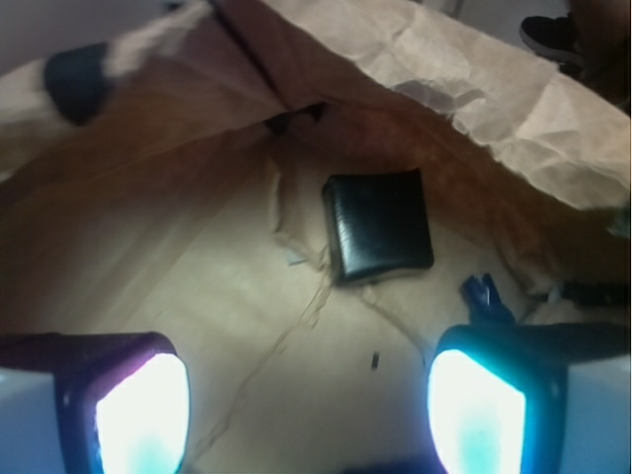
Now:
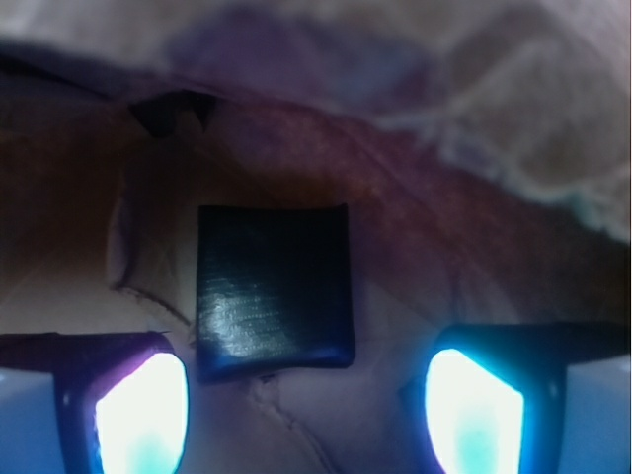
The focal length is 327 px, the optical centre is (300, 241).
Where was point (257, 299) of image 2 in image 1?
[369, 229]
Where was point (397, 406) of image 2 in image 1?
[457, 298]
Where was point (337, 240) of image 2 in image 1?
[414, 191]
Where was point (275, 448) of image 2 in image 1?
[380, 329]
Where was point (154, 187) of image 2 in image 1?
[277, 167]
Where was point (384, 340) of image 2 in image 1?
[445, 257]
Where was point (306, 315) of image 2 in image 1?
[401, 237]
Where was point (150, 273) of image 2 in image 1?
[284, 225]
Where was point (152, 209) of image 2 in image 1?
[278, 183]
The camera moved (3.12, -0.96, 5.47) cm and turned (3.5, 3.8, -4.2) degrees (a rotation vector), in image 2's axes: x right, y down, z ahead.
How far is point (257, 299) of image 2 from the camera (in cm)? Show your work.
Match in image 1: (369, 229)
Lens distortion: small
Without the rotation = (369, 229) rotated by (-3.5, -3.8, 4.2) degrees = (347, 253)
Disparity in x = 347 - 257 = 90 px
Pixels from centre = 347 - 300 = 47 px
Depth = (focal length * move right - pixels from centre * move ahead) / disparity = (327 * 3.12 - 47 * 5.47) / 90 = (1020.24 - 257.09) / 90 = 763.15 / 90 = 8.5 cm
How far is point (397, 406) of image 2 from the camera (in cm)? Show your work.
Match in image 1: (457, 298)
Lens distortion: small
Without the rotation = (457, 298) rotated by (-3.5, -3.8, 4.2) degrees = (428, 327)
Disparity in y = 327 - 406 = -79 px
Pixels from centre = 327 - 241 = 86 px
Depth = (focal length * move down - pixels from centre * move ahead) / disparity = (327 * (-0.96) - 86 * 5.47) / (-79) = (-313.92 - 470.42) / (-79) = -784.34 / (-79) = 9.9 cm
